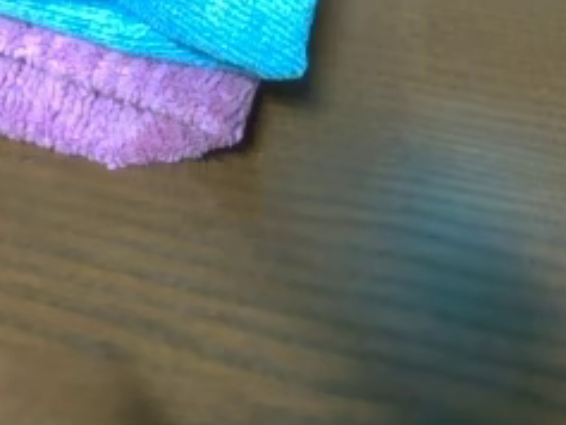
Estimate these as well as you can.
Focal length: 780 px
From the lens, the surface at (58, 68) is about 21 cm away.
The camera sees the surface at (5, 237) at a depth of 21 cm.
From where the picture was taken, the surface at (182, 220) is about 21 cm away.
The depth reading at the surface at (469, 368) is 19 cm.
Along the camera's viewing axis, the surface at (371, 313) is 20 cm out.
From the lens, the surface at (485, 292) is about 21 cm away.
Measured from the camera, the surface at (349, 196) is 22 cm away.
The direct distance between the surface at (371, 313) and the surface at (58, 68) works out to 11 cm.
